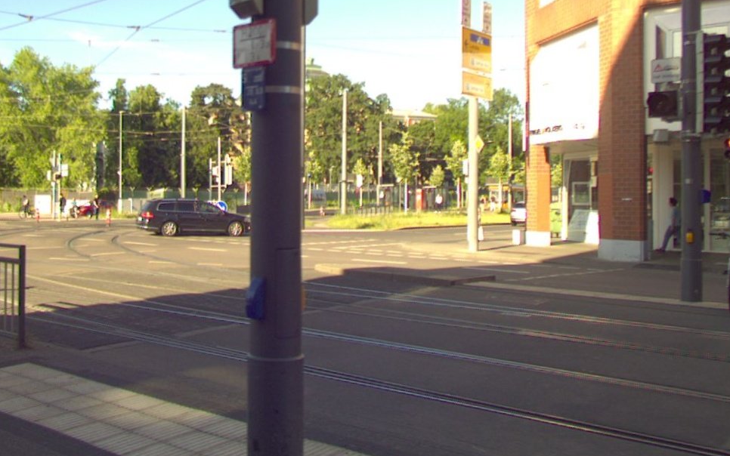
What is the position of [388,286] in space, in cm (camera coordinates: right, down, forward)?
(36, 94, 1298)

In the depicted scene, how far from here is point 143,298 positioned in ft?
35.4

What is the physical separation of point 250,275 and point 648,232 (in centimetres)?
1184

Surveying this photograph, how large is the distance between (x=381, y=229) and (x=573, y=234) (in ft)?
41.0

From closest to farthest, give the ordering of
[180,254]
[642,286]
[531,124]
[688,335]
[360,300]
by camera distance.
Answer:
[688,335], [360,300], [642,286], [180,254], [531,124]

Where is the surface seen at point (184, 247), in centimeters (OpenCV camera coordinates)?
(-572, 61, 2338)

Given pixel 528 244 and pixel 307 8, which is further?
pixel 528 244

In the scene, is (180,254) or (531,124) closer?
(180,254)

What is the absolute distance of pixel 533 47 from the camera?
2573 cm

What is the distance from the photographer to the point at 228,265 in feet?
54.6

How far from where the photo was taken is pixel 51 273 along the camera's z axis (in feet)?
45.7

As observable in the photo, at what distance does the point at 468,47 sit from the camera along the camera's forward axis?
22584 millimetres

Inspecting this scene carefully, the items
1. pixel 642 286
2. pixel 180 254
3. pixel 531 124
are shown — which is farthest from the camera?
pixel 531 124

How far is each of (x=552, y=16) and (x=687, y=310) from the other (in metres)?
15.7

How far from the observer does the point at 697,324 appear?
9760 mm

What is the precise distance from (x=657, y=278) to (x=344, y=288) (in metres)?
8.26

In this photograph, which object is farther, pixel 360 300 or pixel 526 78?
pixel 526 78

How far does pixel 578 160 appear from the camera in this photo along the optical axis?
95.1 feet

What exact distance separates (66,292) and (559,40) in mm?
18404

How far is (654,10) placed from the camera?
21.1 m

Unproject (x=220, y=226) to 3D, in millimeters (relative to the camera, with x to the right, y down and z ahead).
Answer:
(-5705, -51, 29153)

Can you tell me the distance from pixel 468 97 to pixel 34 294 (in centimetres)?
1489

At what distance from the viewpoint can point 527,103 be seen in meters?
27.9
